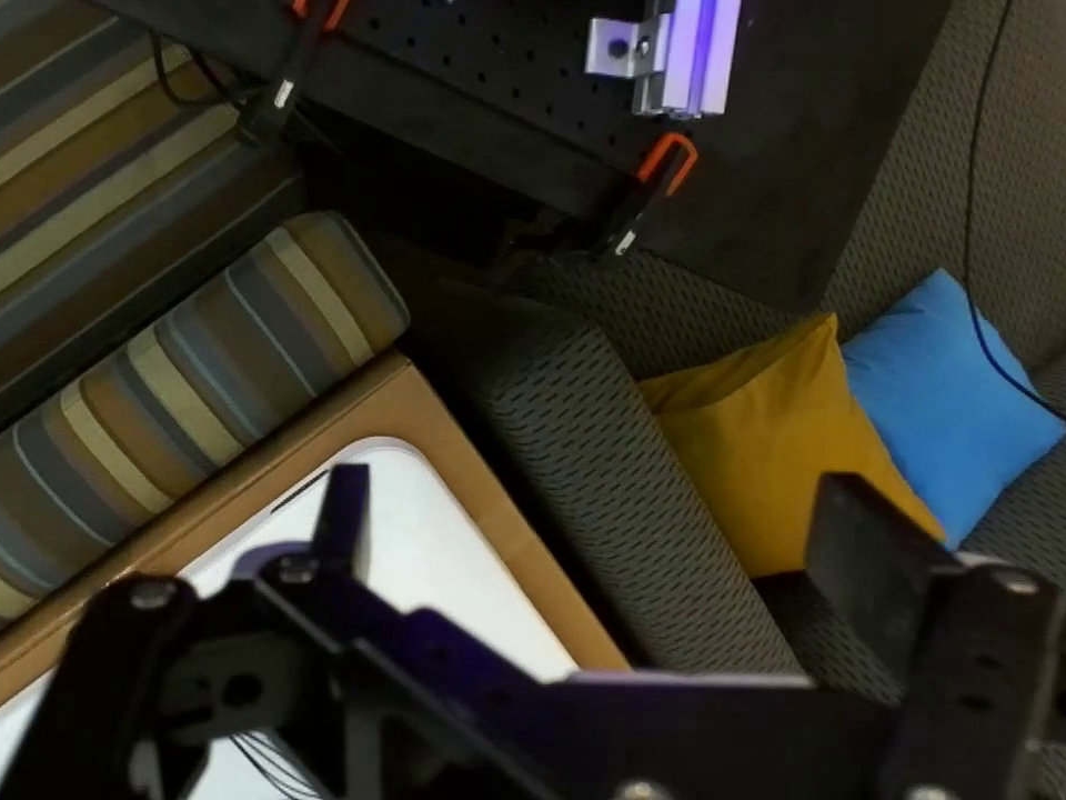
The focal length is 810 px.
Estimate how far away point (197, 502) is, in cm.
67.7
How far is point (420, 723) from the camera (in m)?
0.085
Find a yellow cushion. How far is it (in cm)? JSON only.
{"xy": [761, 418], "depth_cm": 81.4}
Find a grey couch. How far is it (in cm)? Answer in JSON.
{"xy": [1062, 79], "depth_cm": 99.8}
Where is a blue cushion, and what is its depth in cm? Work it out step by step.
Pixel: (963, 429)
Edges: (881, 318), (1006, 485)
Span in the image = √((1006 - 881)² + (485 - 318)²) = 209 px
Real span ≈ 23.2 cm
Distance from the camera = focal length · real span / span in the image = 810 · 23.2 / 209 = 89.9 cm
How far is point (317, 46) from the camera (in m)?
0.497
